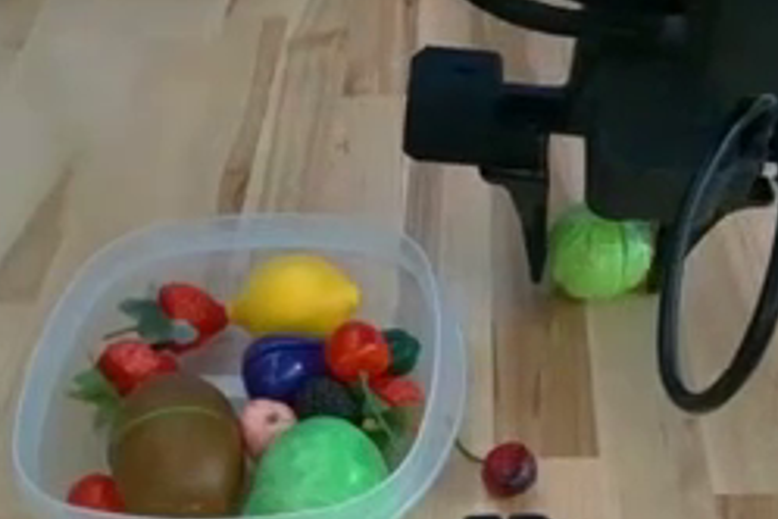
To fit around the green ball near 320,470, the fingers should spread three centimetres.
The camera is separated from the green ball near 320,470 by thirty-seven centimetres.
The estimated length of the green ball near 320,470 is five centimetres.
